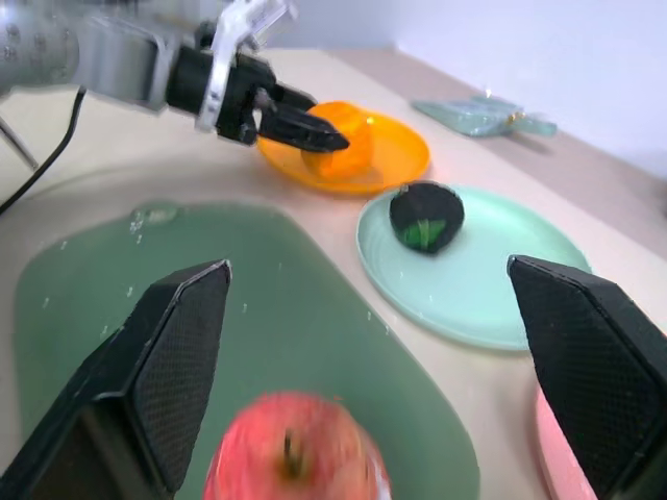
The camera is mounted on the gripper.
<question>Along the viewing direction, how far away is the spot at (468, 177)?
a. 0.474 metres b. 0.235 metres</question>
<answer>a</answer>
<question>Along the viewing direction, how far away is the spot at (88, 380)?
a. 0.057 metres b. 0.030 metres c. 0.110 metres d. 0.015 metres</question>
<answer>a</answer>
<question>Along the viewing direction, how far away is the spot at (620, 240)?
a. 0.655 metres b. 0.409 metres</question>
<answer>b</answer>
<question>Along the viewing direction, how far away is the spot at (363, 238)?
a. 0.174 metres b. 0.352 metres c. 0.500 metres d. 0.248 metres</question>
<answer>b</answer>
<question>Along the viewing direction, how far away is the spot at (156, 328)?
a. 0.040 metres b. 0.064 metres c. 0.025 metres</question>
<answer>b</answer>
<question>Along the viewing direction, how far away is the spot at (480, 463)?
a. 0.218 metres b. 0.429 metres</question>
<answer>a</answer>
